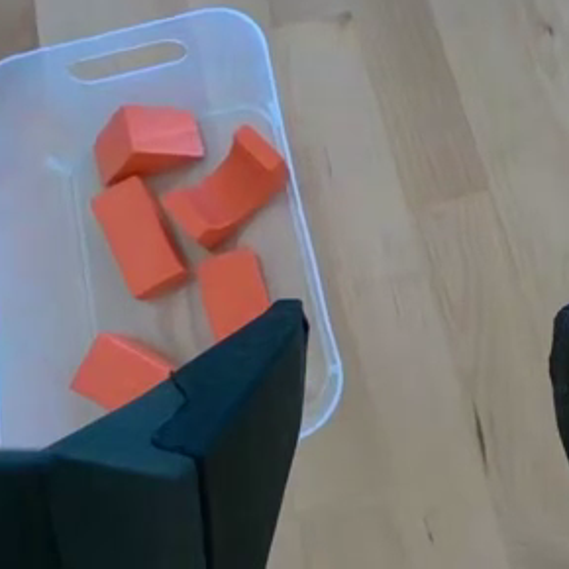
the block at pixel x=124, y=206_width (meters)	0.030
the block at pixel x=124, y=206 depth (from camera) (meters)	0.339
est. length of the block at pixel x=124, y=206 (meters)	0.064
